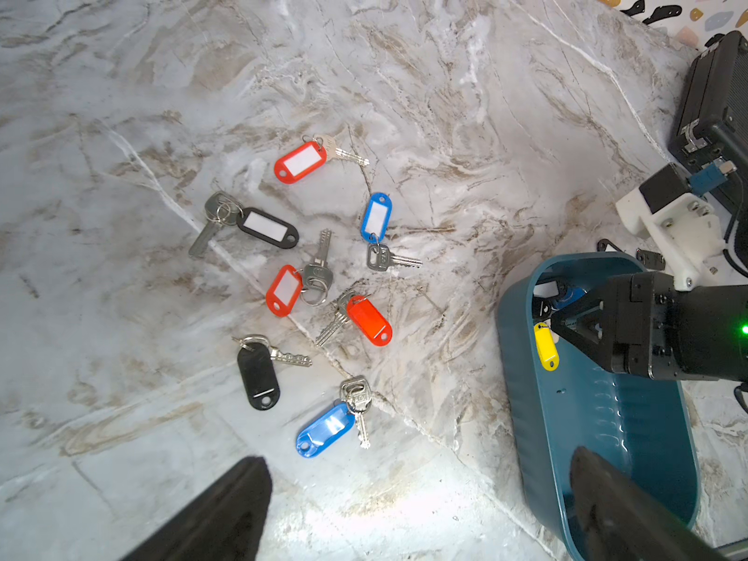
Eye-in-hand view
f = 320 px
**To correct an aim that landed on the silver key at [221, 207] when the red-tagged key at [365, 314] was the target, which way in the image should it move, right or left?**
right

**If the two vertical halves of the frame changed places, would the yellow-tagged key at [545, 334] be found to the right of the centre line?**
no

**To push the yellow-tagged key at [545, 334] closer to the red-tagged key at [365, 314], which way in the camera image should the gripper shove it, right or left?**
left

